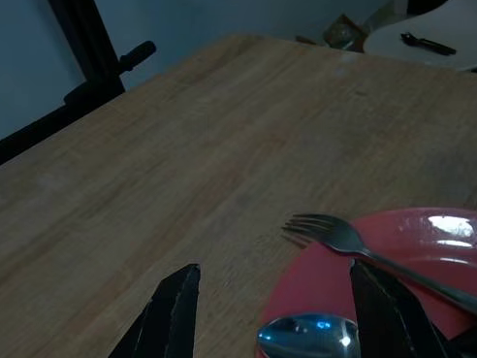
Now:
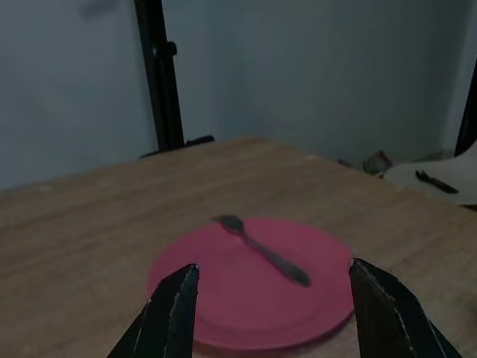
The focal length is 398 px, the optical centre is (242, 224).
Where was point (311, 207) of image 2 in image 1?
[418, 157]
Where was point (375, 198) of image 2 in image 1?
out of view
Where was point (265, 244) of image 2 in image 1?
[419, 270]
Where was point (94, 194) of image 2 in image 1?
[47, 212]
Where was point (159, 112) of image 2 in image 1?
[70, 22]
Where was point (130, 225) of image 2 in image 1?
[146, 272]
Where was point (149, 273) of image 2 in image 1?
out of view
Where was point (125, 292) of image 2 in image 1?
out of view
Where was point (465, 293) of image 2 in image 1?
out of view
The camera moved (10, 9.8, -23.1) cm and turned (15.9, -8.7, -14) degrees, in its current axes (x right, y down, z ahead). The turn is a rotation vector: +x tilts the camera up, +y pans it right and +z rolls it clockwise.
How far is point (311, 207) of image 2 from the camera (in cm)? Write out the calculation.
Same point in image 1: (418, 157)
Lens distortion: small
With the camera's turn undone = (418, 157) rotated by (-15.9, 8.7, 14) degrees = (496, 323)
Parallax in x = 496 - 311 = 185 px
Pixels from centre = 496 - 242 = 254 px
Depth = (focal length * move right - pixels from centre * move ahead) / parallax = (398 * 10 - 254 * (-23.1)) / 185 = (3980 - (-5867.4)) / 185 = 9847.4 / 185 = 53.2 cm
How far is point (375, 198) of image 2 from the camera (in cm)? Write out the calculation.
Same point in image 1: out of view, so can't triangulate
Depth by eye ≈ 54.8 cm
